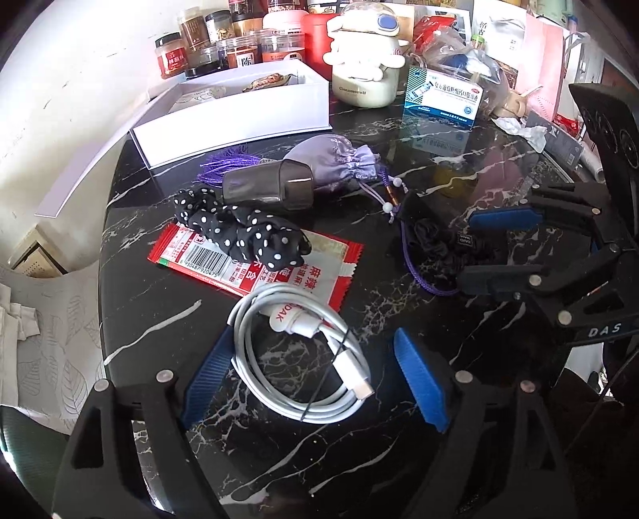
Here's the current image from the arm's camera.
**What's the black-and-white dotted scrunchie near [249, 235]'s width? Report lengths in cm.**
2.9 cm

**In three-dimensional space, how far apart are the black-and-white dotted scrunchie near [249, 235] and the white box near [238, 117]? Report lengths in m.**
0.177 m

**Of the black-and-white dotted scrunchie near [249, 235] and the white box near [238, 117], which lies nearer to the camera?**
The black-and-white dotted scrunchie

